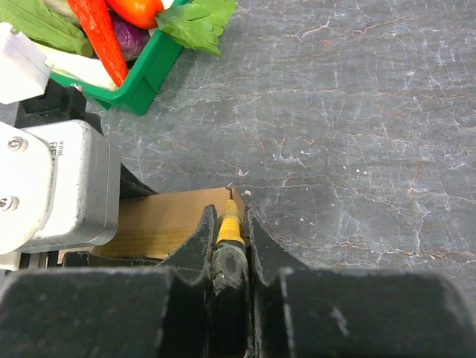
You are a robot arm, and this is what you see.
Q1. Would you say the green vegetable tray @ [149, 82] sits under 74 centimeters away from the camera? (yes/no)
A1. yes

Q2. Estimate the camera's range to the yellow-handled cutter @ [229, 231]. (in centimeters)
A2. around 10.7 centimeters

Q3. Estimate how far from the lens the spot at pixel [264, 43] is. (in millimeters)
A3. around 385 millimeters

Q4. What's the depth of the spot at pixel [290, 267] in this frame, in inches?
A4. around 3.0 inches

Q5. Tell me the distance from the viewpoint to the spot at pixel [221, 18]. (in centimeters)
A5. around 32.8 centimeters

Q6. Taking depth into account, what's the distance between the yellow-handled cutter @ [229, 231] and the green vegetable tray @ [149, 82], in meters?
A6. around 0.308 meters

